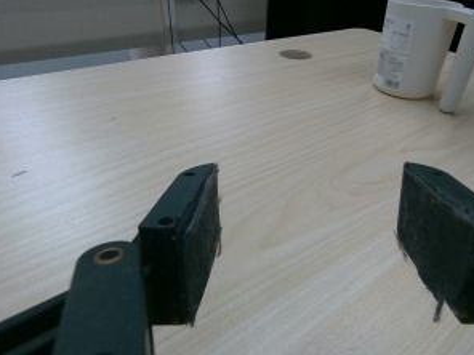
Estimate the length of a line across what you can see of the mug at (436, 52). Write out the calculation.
Actual size ≈ 9.7 cm
Opposite edges: (381, 35), (473, 63)
Size in the image = sqrt((473 - 381)^2 + (63 - 35)^2) = 96 px
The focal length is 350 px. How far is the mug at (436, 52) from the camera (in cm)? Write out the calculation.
Distance = focal length * actual size / size in the image = 350 * 9.7 / 96 = 35.4 cm
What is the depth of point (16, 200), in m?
0.210
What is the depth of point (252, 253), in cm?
18.9
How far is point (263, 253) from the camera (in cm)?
18.9
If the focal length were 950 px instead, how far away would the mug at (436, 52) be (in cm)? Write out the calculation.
Distance = focal length * actual size / size in the image = 950 * 9.7 / 96 = 96.0 cm
